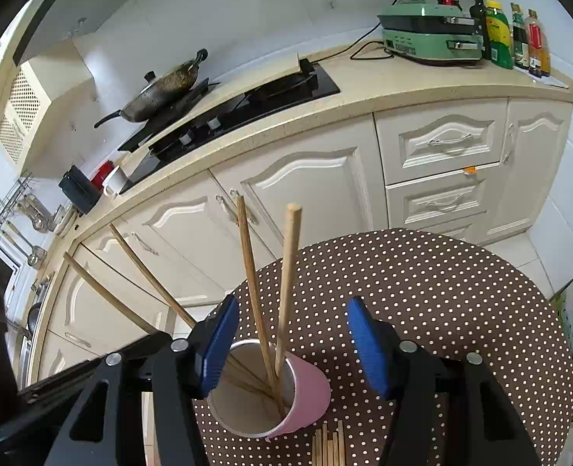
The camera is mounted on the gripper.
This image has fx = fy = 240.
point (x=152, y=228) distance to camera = 0.703m
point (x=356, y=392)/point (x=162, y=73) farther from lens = point (x=162, y=73)
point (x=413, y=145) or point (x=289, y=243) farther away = point (x=413, y=145)
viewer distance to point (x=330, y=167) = 0.538m
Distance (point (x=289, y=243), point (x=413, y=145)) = 0.528m
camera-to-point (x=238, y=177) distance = 0.562m
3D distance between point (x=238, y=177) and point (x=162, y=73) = 0.734m
